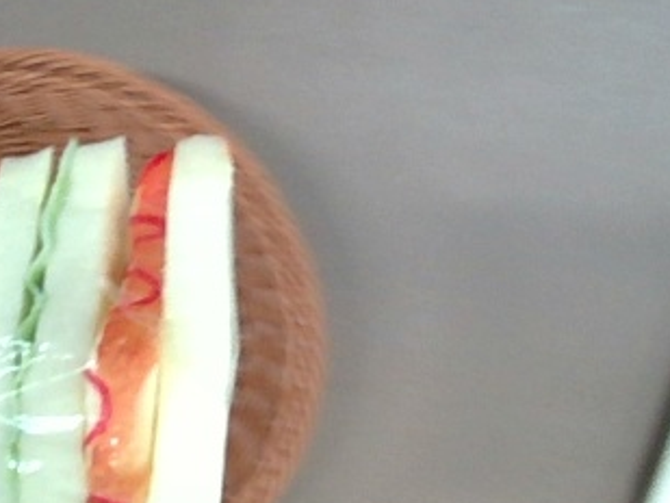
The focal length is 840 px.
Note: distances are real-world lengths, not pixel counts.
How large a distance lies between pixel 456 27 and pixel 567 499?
278 millimetres

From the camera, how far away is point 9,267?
0.16 metres

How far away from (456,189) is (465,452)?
6.01 inches

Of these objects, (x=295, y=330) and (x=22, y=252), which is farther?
(x=295, y=330)

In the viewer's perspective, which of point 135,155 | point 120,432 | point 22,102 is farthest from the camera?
point 135,155

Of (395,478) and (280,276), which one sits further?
(395,478)

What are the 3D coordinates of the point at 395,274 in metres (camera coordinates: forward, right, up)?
(0.468, 0.031, -0.012)

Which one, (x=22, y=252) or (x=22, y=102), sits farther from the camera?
(x=22, y=102)

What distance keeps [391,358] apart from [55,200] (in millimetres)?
323

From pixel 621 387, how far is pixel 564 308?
0.06 m

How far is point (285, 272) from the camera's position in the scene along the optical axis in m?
0.40

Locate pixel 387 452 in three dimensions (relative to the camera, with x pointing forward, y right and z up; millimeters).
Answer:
(492, 28, -115)

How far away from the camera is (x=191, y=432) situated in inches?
5.72

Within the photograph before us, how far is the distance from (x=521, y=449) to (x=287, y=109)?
9.32 inches

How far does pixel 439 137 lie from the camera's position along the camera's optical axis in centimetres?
45.4

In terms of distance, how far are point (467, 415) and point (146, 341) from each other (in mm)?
365

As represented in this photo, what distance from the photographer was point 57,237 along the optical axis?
16.9 centimetres

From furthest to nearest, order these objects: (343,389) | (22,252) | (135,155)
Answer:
(343,389)
(135,155)
(22,252)

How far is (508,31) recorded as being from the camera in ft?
1.46

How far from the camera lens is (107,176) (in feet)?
0.60

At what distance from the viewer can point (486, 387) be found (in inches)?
19.29

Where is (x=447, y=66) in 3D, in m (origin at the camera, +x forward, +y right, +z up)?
(0.446, 0.056, 0.095)

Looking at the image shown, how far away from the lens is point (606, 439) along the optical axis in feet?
1.66
